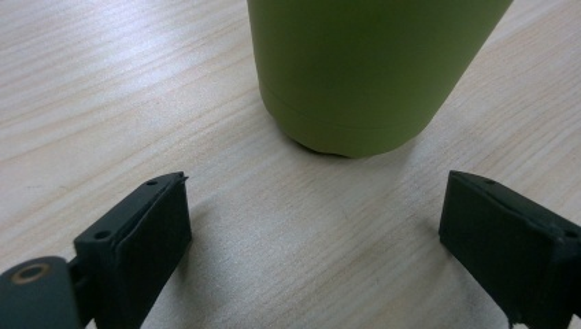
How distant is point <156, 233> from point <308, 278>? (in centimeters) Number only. 5.0
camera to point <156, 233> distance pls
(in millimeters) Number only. 70
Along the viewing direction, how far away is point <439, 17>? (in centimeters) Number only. 6.1
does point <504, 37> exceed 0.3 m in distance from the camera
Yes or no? No.
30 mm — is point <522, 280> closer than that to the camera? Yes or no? No.
